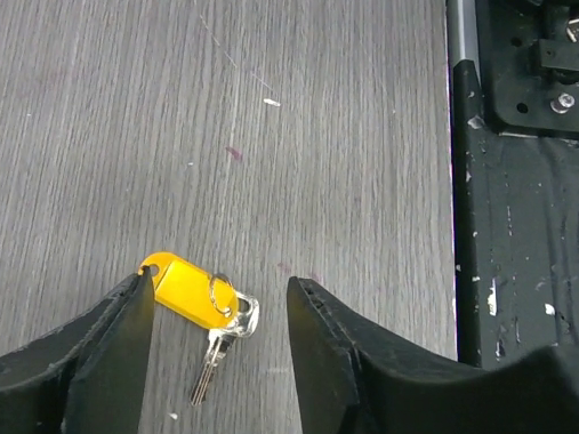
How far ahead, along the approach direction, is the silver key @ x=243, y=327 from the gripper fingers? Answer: About 15mm
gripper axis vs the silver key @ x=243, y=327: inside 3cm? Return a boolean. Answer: False
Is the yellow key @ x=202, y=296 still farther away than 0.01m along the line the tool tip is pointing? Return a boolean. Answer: True
